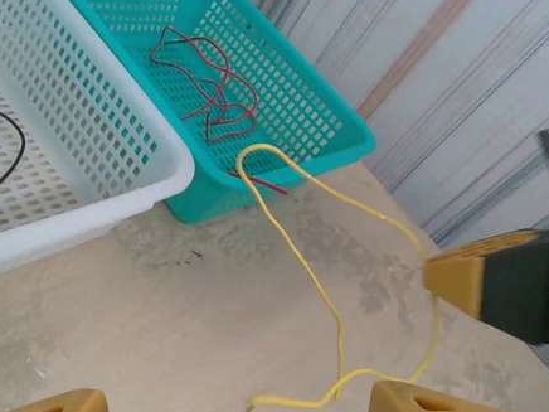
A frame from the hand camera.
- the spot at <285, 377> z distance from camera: 17 in
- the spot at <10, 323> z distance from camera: 13 in
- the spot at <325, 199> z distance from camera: 25 in
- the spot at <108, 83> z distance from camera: 16 in
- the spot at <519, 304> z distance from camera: 11 in
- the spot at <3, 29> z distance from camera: 18 in
